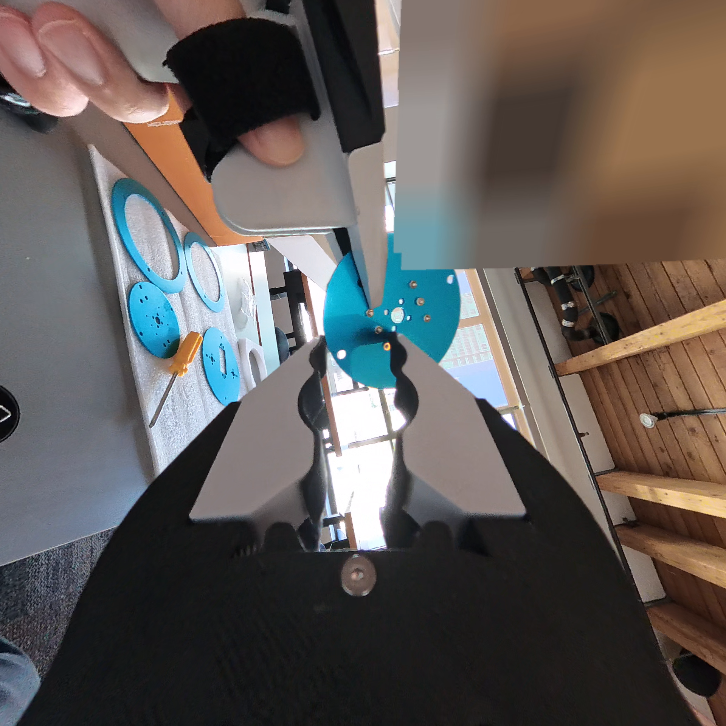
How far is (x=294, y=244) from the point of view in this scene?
1.972ft

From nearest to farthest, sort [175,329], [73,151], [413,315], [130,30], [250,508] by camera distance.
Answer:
1. [250,508]
2. [130,30]
3. [413,315]
4. [73,151]
5. [175,329]

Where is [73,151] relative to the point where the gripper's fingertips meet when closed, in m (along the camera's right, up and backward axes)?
(-0.240, 0.163, -0.101)

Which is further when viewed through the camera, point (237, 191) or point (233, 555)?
point (237, 191)

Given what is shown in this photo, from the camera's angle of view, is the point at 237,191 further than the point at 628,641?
Yes

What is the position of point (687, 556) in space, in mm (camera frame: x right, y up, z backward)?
(2538, -1510, -2379)

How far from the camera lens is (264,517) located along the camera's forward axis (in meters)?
0.064

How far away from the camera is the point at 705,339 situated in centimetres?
220.5

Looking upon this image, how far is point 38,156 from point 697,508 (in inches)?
139.16

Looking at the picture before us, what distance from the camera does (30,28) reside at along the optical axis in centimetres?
7.7

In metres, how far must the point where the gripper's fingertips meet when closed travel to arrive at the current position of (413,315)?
0.029

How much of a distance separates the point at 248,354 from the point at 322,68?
570 mm

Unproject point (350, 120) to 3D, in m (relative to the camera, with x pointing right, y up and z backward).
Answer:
(-0.004, 0.074, -0.093)

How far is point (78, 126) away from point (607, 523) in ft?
14.010

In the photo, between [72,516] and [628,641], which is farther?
[72,516]

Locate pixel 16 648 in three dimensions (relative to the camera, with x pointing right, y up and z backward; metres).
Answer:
(-0.372, -0.306, -0.327)

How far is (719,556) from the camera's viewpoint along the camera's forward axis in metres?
2.295

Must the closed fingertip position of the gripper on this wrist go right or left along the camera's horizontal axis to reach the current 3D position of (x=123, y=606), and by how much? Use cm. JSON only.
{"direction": "left", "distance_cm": 3.8}

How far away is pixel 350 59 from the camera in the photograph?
0.085 meters

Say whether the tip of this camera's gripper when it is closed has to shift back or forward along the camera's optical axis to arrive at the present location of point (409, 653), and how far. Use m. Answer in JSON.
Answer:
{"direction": "back", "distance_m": 0.111}

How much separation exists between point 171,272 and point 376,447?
3.545 meters

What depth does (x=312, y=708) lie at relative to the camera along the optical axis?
0.038 m

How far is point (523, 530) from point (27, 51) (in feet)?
0.540

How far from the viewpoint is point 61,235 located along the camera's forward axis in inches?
8.87

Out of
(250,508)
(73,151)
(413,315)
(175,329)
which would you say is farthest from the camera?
(175,329)

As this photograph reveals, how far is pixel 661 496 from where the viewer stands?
8.129 feet

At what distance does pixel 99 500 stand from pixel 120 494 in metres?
0.020
